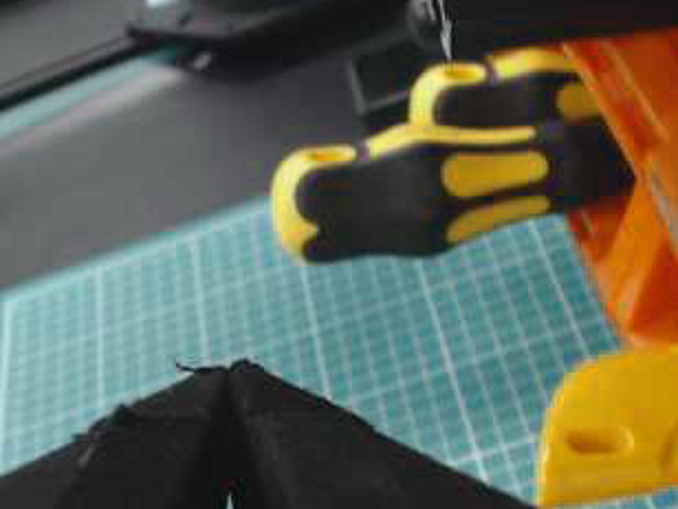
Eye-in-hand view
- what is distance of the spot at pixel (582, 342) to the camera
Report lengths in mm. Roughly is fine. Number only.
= 544
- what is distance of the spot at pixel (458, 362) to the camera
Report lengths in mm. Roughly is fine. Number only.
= 555
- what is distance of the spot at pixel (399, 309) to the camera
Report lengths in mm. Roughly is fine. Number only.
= 588
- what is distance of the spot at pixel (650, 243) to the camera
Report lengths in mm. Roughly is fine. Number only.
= 311
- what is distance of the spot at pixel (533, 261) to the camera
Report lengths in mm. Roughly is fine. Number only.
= 586
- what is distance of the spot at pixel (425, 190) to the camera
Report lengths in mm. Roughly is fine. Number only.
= 334
